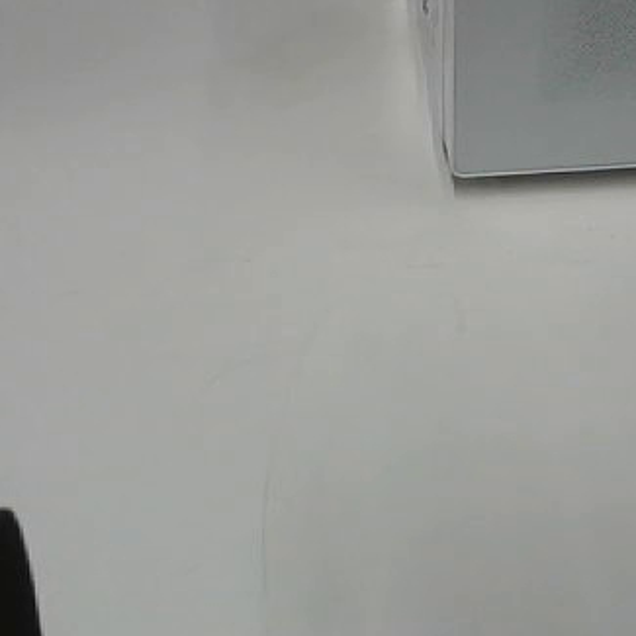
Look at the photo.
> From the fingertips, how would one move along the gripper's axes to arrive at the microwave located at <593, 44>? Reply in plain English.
To get to the microwave located at <593, 44>: 3.5 inches to the right, 1.7 inches up and 15.2 inches forward.
